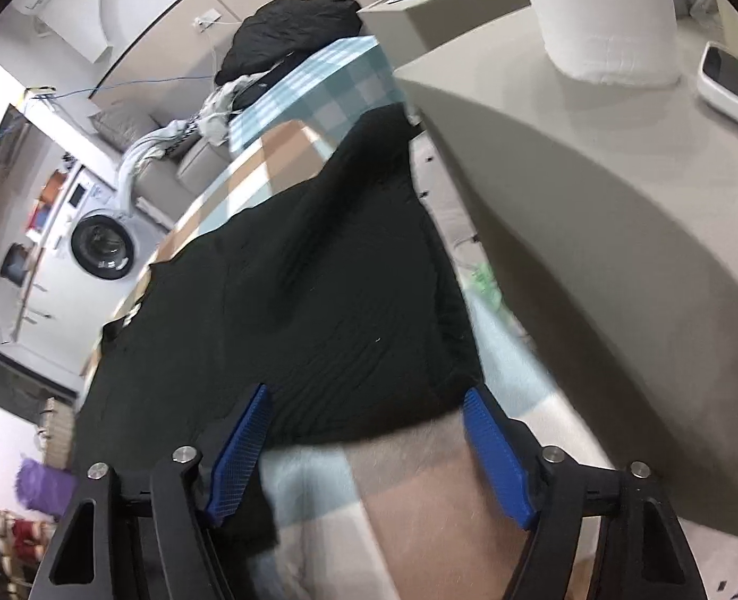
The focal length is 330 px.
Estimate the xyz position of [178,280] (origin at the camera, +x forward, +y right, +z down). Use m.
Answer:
(0.334, -0.222, -0.024)

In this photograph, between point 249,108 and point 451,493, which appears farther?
point 249,108

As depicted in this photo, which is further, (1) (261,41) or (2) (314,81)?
(1) (261,41)

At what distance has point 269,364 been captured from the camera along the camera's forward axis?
7.38 inches

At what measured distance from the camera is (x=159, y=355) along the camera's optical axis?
29.1 centimetres

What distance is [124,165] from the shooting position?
4.131ft

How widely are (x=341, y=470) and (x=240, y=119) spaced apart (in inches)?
56.64

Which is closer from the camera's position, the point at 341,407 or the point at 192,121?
the point at 341,407

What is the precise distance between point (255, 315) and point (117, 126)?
215.4 centimetres

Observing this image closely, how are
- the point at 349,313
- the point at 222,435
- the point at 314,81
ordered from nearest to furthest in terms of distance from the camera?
the point at 222,435, the point at 349,313, the point at 314,81

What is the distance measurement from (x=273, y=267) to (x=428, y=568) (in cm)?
19.2

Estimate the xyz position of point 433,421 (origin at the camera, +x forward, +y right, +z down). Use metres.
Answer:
(0.137, 0.029, 0.054)

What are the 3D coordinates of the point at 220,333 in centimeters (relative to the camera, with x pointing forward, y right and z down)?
(23.5, -11.6, 2.6)

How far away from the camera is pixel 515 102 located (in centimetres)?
13.1

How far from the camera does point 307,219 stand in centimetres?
20.3

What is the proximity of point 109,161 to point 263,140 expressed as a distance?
169.4 centimetres

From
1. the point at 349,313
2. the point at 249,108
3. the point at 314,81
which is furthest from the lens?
the point at 249,108

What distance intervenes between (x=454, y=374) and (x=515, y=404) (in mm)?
30

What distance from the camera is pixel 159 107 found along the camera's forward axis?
163.8 cm

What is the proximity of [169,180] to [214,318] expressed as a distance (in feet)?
5.39

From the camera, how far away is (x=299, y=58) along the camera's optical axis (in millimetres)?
1205

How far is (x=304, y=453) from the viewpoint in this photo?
15.6 centimetres

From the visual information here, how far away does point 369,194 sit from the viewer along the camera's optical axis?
208 millimetres
